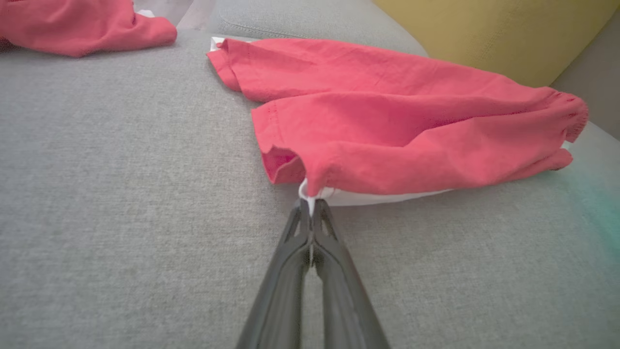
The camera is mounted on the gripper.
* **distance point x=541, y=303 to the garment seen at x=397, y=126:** 15.0cm
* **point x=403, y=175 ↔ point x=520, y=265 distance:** 11.3cm
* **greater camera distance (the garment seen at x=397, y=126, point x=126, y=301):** The garment seen at x=397, y=126
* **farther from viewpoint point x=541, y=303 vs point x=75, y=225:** Point x=541, y=303
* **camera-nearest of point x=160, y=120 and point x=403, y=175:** Point x=403, y=175
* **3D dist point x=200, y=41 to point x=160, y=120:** 16.8cm
